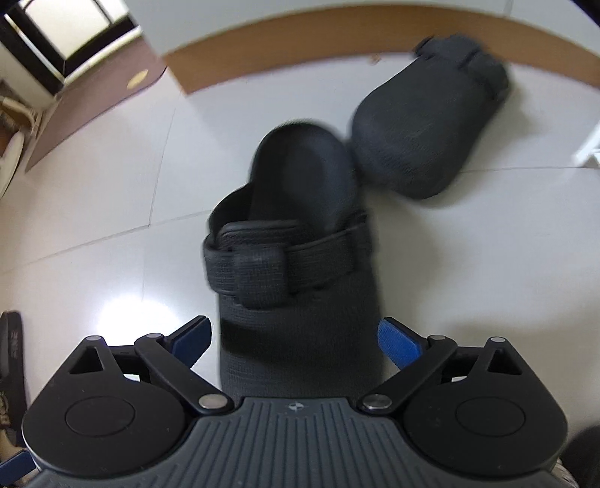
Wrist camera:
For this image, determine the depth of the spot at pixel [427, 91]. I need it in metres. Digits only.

0.186

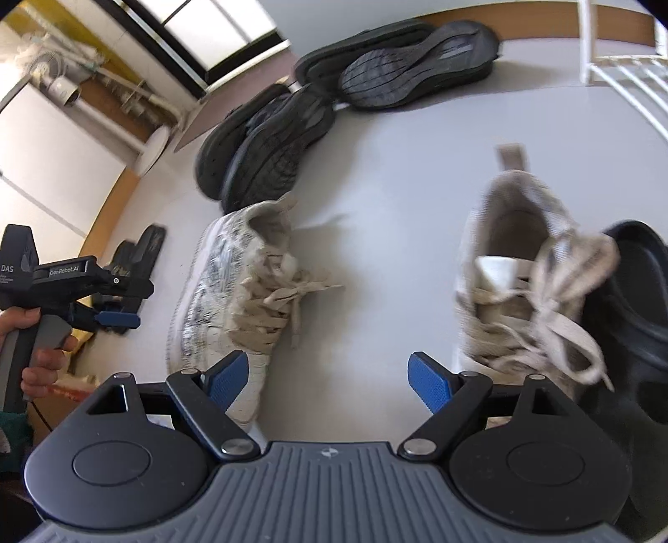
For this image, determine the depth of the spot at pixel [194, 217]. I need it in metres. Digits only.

0.630

